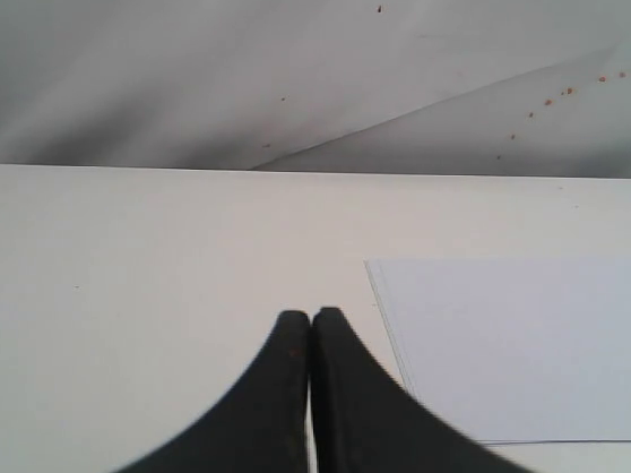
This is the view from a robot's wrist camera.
Query: The paper @ [533, 344] sideways from the fingers: how far? A rough figure will do.
Result: 179 millimeters right
Query: How far does the TCP still need to travel forward to reach the level of the paper @ [533, 344]? A rough figure will do.
Result: 282 millimeters
